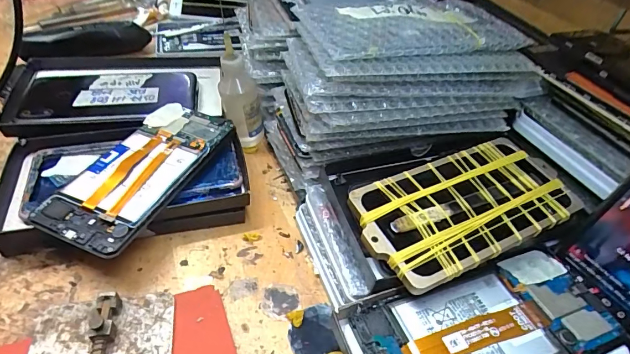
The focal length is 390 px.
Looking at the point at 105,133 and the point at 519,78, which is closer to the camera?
the point at 519,78

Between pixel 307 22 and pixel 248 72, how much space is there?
86 mm

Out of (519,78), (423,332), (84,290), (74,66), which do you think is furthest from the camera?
(74,66)

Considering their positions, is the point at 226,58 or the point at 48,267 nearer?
the point at 48,267

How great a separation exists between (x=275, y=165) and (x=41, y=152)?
0.193 m

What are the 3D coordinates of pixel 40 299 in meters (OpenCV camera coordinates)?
(-0.182, 0.081, 0.257)

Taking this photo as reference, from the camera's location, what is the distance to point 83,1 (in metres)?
0.567

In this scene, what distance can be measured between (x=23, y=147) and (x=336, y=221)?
0.259 meters

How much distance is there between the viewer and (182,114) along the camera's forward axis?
341 mm

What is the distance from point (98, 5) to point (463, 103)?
1.753ft

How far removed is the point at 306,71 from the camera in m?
0.278

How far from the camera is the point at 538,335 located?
22.9 cm

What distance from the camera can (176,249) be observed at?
0.294 metres

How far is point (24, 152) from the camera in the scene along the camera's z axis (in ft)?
1.028

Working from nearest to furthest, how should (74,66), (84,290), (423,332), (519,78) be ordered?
(423,332) → (84,290) → (519,78) → (74,66)

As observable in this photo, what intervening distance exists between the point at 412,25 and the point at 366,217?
138 mm

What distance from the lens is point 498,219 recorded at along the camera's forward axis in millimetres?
255

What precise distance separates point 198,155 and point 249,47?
10.7 centimetres

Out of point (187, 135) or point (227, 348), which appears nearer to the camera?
point (227, 348)

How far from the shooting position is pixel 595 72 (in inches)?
10.86

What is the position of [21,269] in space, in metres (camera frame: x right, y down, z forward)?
(-0.205, 0.064, 0.271)

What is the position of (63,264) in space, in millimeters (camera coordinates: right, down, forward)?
(-179, 63, 277)

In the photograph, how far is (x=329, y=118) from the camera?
26.7 cm
